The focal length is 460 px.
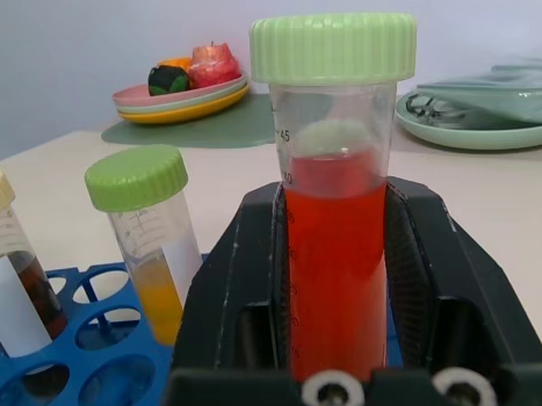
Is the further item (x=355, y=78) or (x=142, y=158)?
(x=142, y=158)

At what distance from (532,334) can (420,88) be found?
16.86 inches

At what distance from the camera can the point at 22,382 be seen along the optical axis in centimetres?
18.4

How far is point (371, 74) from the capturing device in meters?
0.08

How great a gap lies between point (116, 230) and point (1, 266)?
52 mm

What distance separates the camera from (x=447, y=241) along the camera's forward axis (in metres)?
0.07

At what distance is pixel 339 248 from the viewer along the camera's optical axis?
0.314 ft

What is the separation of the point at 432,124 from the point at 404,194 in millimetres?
388

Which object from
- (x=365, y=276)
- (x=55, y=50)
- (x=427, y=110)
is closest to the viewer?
(x=365, y=276)

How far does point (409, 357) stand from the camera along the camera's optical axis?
0.08 m

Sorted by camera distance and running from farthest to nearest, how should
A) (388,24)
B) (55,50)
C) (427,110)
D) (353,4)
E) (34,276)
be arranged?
(55,50) → (353,4) → (427,110) → (34,276) → (388,24)

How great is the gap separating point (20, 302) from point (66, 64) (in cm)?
84.5

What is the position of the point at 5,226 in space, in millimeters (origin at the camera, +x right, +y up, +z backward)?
(-101, -9, -179)

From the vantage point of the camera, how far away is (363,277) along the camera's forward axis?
0.10 meters

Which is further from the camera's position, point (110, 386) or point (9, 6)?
point (9, 6)

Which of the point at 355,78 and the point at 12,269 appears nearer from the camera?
the point at 355,78

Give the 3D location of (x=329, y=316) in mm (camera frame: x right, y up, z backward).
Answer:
(13, -26, -104)

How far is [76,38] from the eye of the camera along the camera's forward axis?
86.7 centimetres

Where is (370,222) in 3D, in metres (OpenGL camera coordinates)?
(0.021, -0.004, -0.095)

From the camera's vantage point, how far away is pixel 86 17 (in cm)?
83.2

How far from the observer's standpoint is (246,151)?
51.0 cm

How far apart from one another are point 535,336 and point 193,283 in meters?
0.05
